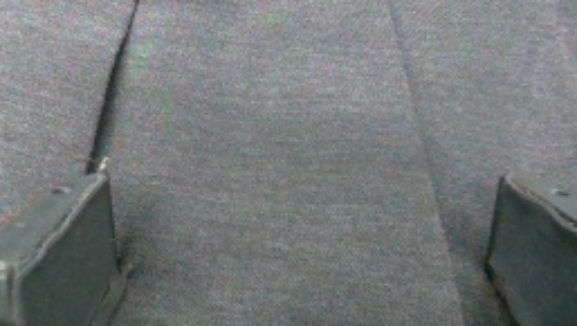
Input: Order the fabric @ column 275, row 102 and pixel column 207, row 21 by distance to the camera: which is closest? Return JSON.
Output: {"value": "fabric @ column 275, row 102"}
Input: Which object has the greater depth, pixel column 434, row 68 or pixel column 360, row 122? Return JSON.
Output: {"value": "pixel column 434, row 68"}
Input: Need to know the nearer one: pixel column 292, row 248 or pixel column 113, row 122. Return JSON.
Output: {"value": "pixel column 292, row 248"}
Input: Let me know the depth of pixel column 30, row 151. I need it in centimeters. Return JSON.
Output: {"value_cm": 11.4}
